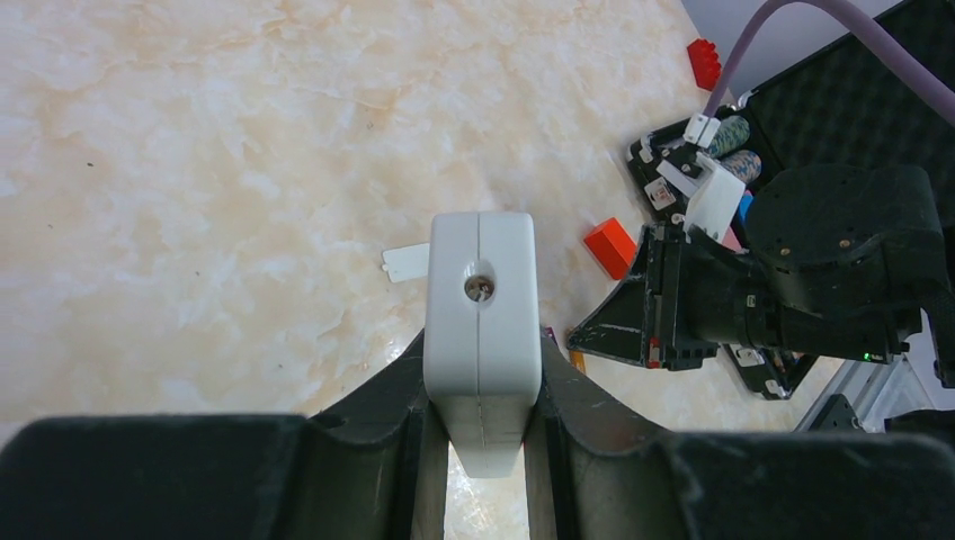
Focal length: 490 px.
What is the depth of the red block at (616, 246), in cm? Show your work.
Real span ≈ 3.7 cm
Edge pixels: (598, 261), (630, 236)
Apparent span = √((630 - 598)² + (261 - 236)²) = 41 px
Depth = focal length · real span / apparent span = 490 · 3.7 / 41 = 44.2 cm
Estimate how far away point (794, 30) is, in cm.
66.5
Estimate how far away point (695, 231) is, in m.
0.32
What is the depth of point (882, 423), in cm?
61.3
